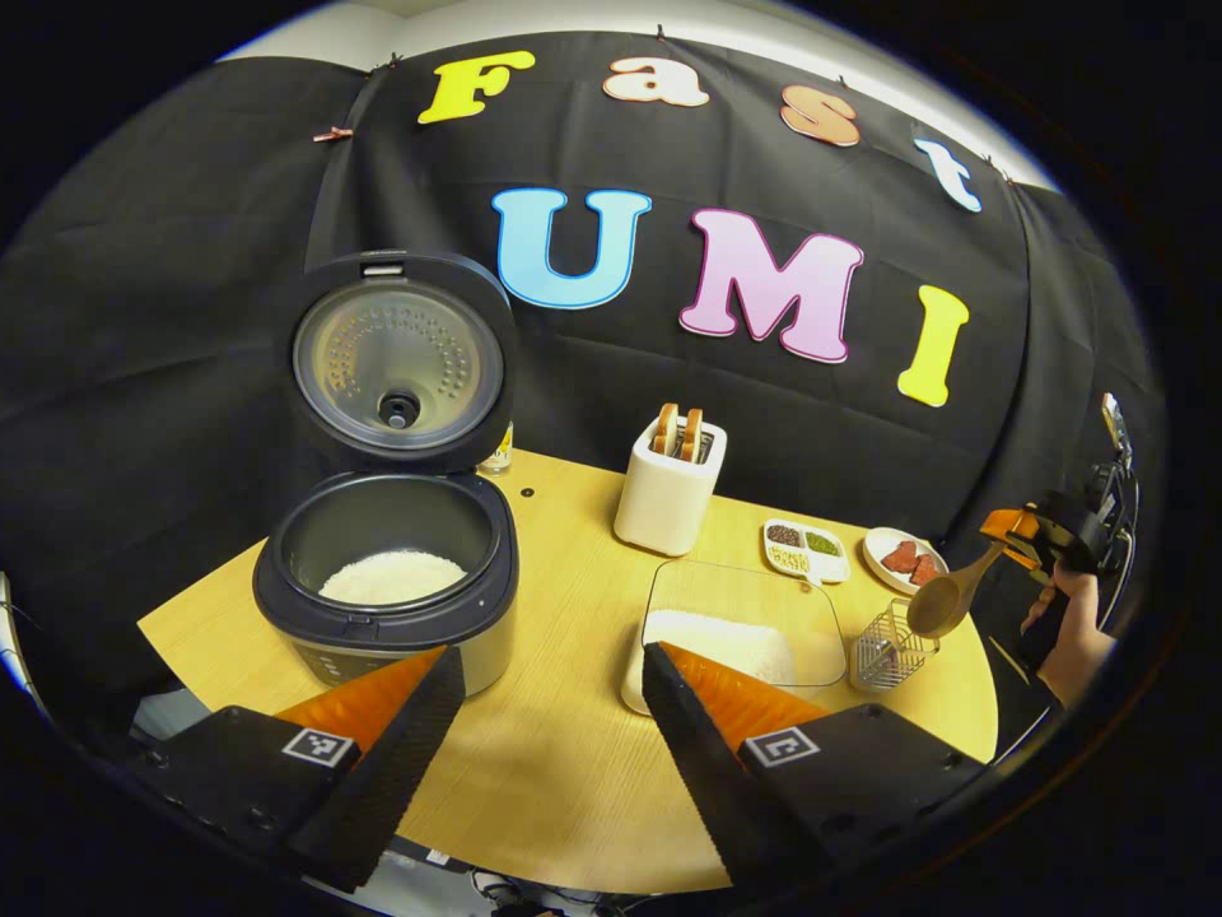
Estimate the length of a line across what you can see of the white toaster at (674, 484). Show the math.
Real size ≈ 12.1 cm
Edge pixels: (626, 468), (711, 497)
Apparent size = √((711 − 626)² + (497 − 468)²) = 90 px
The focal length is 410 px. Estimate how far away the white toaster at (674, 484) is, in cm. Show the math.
Distance from the camera = focal length × real size / apparent size = 410 × 12.1 / 90 = 55.1 cm
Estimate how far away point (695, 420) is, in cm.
53.8
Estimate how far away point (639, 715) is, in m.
0.314
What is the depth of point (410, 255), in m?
0.258
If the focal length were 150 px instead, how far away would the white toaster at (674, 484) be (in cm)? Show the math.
Distance from the camera = focal length × real size / apparent size = 150 × 12.1 / 90 = 20.2 cm
